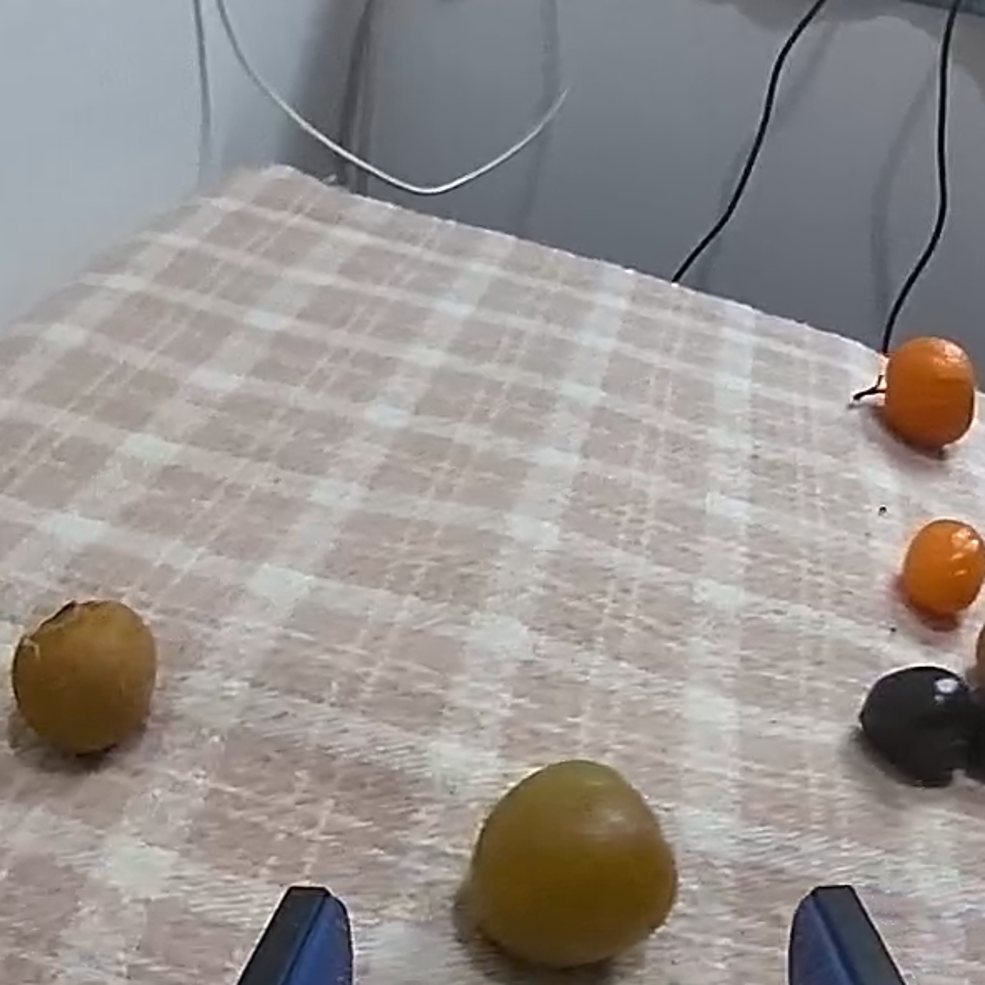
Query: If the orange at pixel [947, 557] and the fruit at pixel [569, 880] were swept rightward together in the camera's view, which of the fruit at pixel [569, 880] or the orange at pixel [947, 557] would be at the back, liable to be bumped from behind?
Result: The fruit
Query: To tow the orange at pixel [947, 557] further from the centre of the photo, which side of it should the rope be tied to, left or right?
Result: Right
